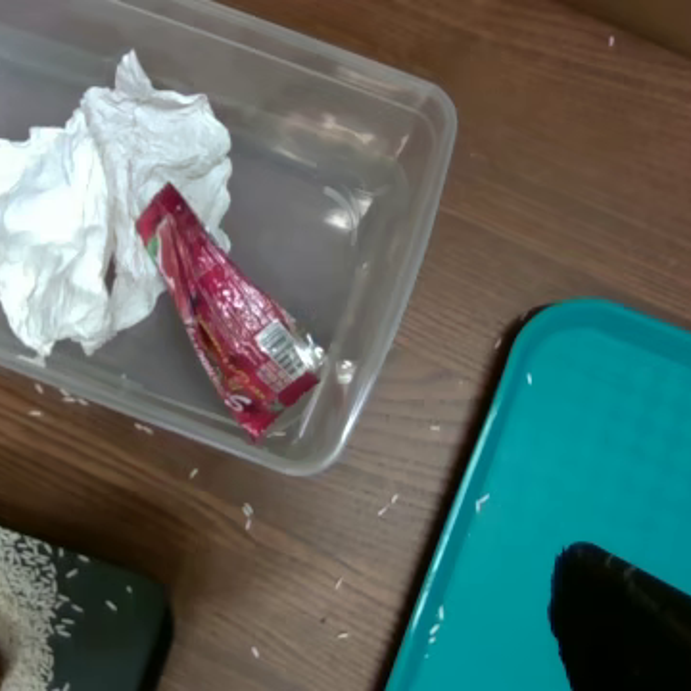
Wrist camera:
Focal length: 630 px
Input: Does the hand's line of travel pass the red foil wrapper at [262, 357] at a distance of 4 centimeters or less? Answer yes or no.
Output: No.
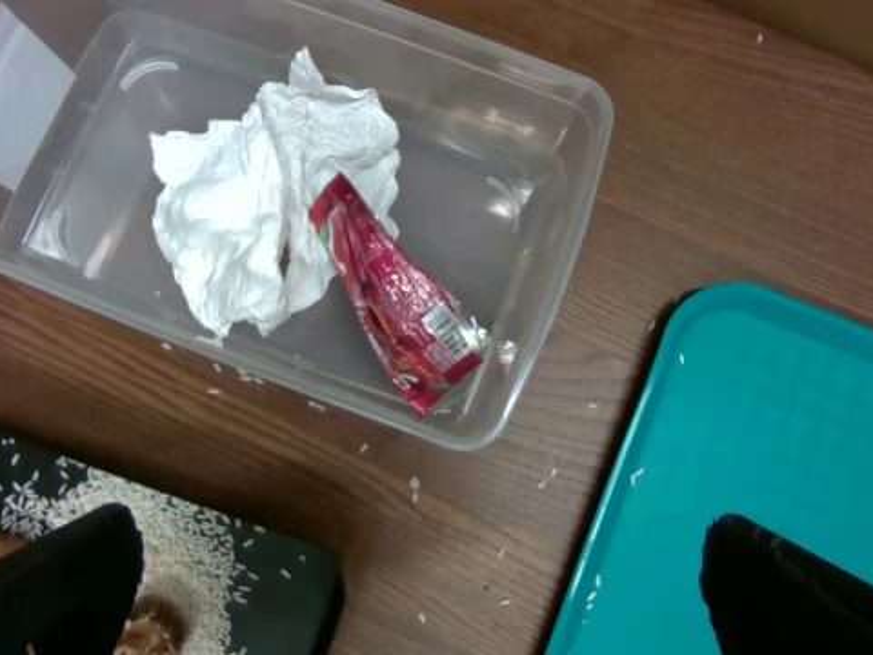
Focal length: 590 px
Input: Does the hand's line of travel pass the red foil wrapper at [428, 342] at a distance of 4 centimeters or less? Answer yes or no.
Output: No.
